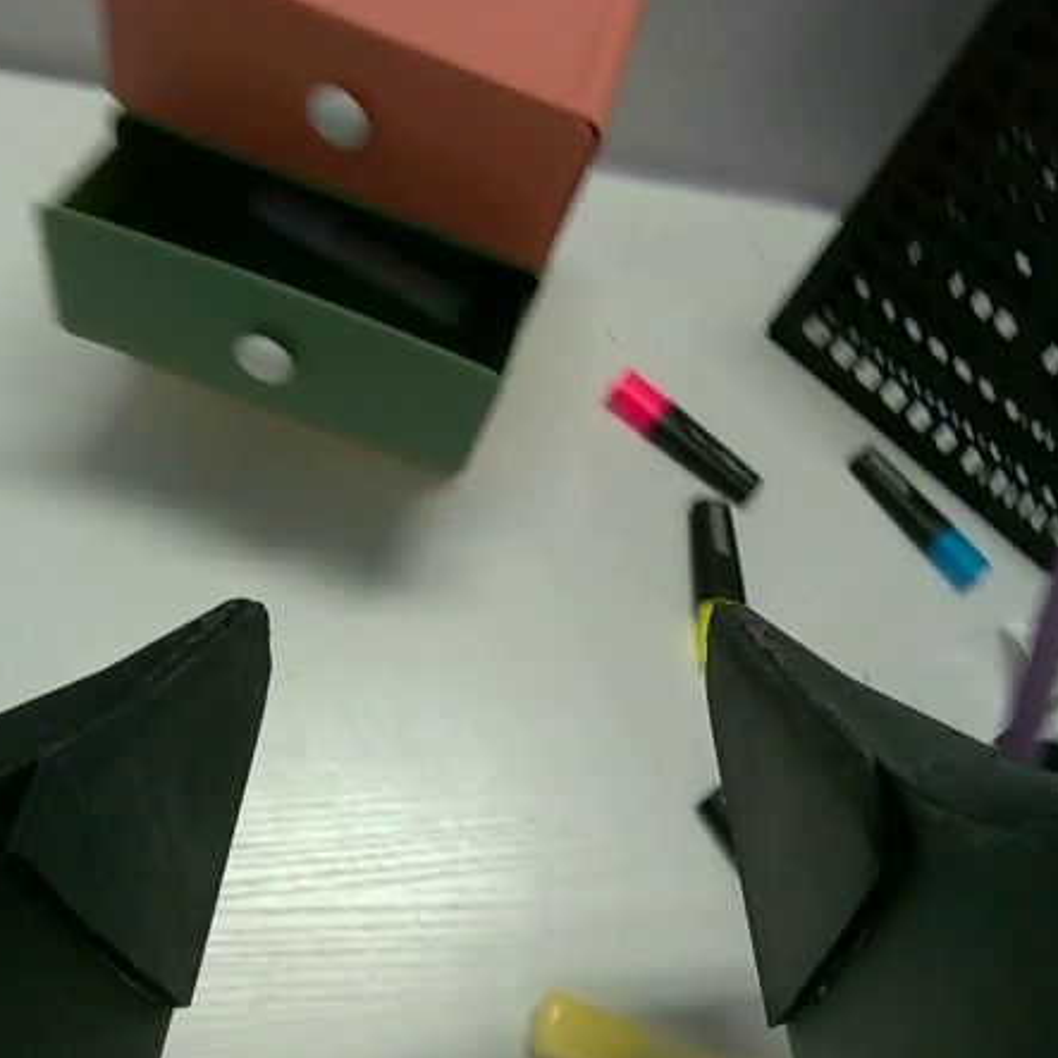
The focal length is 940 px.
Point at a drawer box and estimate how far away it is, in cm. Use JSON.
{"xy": [431, 77], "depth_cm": 33.1}
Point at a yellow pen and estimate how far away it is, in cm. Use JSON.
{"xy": [579, 1040], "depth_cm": 35.7}
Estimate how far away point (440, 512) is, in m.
0.49
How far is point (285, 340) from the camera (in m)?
0.36
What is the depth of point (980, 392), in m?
0.57
